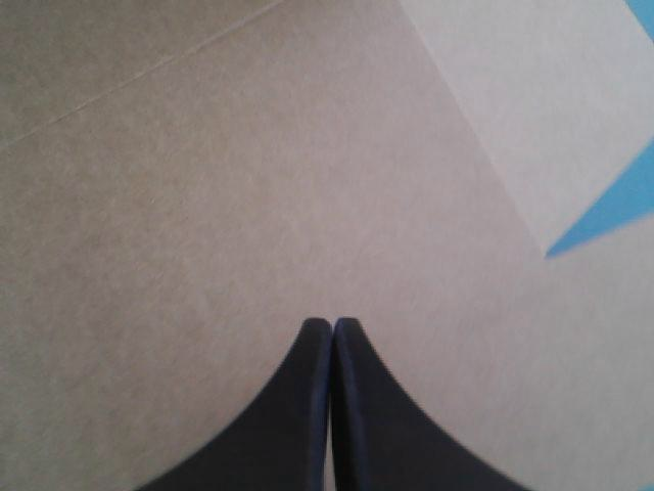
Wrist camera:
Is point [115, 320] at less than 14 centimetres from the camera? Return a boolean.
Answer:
False
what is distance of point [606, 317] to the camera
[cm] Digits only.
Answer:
31.9
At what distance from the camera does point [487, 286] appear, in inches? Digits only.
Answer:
12.6
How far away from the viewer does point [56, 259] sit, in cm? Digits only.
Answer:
29.9
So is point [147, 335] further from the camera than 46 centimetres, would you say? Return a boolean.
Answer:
False
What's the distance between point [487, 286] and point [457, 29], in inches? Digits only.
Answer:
8.0
